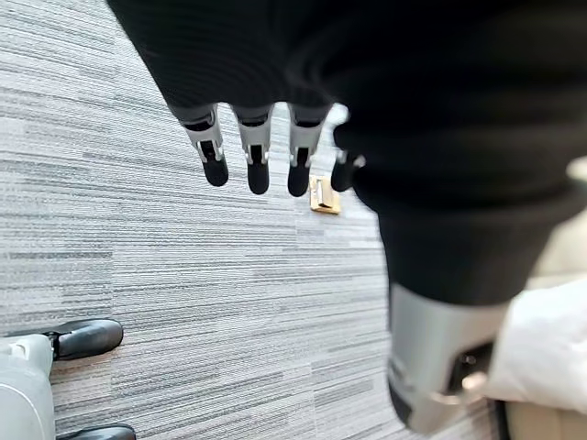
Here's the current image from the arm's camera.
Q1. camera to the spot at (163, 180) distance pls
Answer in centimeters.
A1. 62.9 centimeters or so.

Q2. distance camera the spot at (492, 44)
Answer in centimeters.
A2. That's 4.1 centimeters.

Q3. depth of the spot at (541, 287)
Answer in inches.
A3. Estimated at 40.7 inches.

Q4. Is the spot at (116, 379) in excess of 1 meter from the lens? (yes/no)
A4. No.

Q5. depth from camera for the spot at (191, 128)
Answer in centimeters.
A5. 13.1 centimeters.

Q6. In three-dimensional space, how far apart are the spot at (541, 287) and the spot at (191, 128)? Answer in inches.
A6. My estimate is 51.5 inches.

